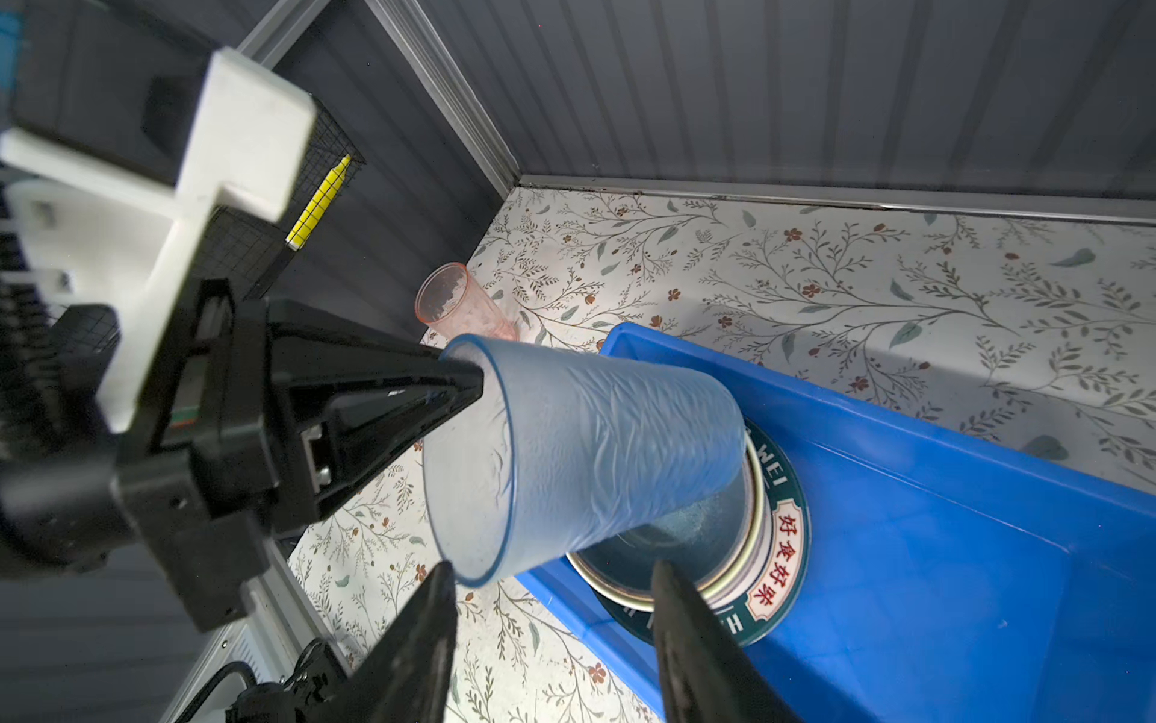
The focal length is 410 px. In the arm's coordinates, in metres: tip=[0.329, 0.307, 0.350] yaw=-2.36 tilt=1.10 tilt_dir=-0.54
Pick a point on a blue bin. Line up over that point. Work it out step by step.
Blue bin: at (977, 600)
Spot straight below the gripper: (724, 619)
Gap right in the image ~ 0.171 m
Gap up in the image ~ 0.006 m
Image right, in the arm's axes = (cos(yaw), sin(yaw)) = (cos(-2.36), sin(-2.36)) = (-0.710, -0.704)
Image up, in the arm's axes = (-sin(yaw), cos(yaw)) = (0.704, -0.710)
Move = gap right * image right + gap up * image up = 0.171 * (-0.710, -0.704) + 0.006 * (0.704, -0.710) = (-0.117, -0.125) m
Target = tip + move = (0.329, 0.307) + (-0.117, -0.125) = (0.212, 0.182) m
Length of the move = sqrt((-0.117)**2 + (-0.125)**2) = 0.171 m
Lined up to begin with (within 0.02 m)? 0.171 >= 0.02, so no
